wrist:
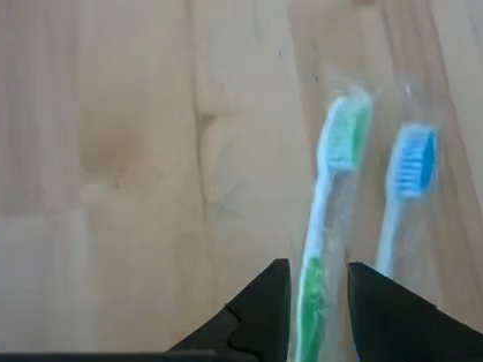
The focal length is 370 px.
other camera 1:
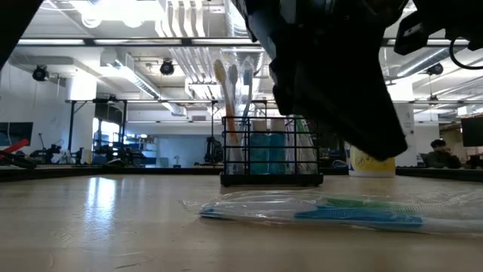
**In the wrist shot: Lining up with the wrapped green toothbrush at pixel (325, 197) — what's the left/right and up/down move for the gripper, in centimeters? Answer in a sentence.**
Shift it 0.5 cm right and 1.1 cm up.

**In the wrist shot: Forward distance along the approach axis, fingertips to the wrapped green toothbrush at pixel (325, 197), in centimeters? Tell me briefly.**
4.2 cm along the approach axis.

